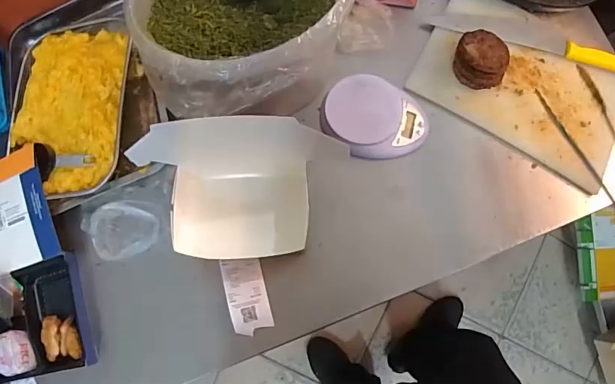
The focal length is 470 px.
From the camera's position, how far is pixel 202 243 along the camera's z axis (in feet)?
2.04

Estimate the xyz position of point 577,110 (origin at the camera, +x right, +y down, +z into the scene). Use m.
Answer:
(0.432, -0.155, 0.665)

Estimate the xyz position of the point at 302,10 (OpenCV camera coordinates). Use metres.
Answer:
(-0.011, -0.226, 0.543)

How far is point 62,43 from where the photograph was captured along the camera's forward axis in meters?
0.66

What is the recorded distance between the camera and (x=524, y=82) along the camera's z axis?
67.6 cm

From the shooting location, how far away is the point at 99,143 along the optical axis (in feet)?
2.13

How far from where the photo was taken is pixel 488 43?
643 mm

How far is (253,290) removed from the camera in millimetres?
630

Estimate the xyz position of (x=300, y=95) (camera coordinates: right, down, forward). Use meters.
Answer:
(-0.012, -0.145, 0.684)

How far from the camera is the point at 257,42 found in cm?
53.7

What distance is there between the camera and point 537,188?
25.68 inches

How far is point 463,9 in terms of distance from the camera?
0.71m
